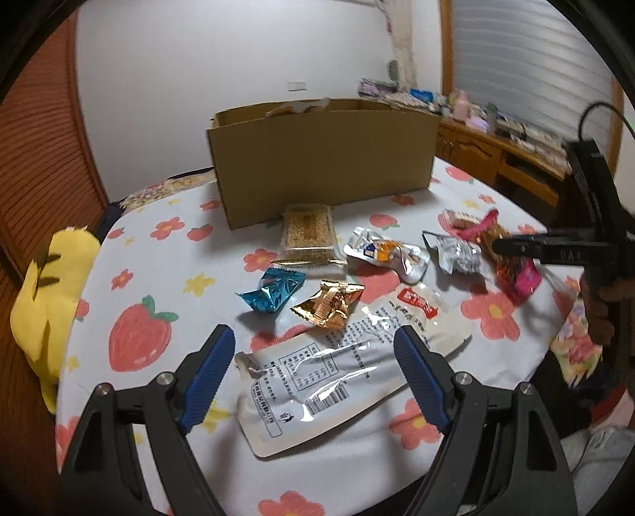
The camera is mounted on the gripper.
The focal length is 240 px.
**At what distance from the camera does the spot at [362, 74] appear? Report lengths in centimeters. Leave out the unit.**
180.2

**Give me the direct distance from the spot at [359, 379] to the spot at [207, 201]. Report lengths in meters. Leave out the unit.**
0.329

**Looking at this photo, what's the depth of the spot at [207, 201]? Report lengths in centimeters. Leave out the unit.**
34.2

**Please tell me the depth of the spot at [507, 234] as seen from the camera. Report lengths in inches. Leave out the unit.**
7.9

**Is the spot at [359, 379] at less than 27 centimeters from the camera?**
yes

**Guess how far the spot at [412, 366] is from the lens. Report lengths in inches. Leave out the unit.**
3.5

